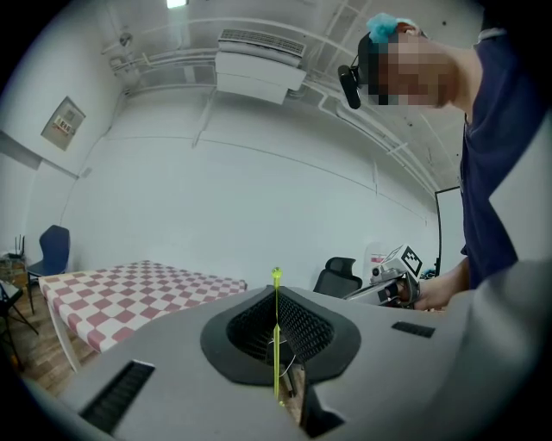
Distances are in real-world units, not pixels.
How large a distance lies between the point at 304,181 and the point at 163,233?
156.1cm

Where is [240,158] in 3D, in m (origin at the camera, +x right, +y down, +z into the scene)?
(-0.380, -0.677, 1.290)

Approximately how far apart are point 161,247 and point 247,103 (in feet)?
6.805

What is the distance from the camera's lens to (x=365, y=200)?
1.631m

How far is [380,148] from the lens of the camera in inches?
79.18

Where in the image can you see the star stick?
[276, 344]

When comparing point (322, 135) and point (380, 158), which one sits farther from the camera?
point (380, 158)

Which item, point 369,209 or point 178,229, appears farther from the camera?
point 369,209

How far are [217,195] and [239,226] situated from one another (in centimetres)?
36.4

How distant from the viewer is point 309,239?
1.339 meters

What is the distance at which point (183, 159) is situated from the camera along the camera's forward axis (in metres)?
1.144

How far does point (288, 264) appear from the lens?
49.27 inches

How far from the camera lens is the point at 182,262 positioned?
1.026m

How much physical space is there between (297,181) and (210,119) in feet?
4.451

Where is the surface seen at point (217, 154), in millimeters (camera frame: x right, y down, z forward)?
(-620, -713, 1240)

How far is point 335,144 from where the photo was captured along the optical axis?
166.9cm

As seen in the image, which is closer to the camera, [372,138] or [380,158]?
[372,138]

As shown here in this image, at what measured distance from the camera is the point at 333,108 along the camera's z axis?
1.294 m
